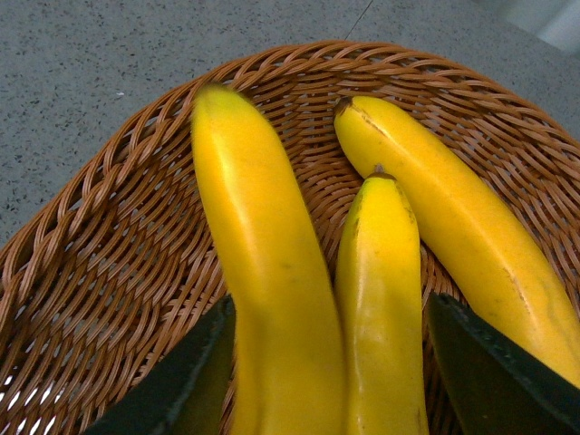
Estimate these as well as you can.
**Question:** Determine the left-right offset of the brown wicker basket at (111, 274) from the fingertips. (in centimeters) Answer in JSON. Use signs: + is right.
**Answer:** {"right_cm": -7.9}

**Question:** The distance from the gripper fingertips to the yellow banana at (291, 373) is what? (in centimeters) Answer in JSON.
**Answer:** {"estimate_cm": 2.9}

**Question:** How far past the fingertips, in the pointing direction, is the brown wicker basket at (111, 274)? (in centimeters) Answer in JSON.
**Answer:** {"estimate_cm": 3.8}

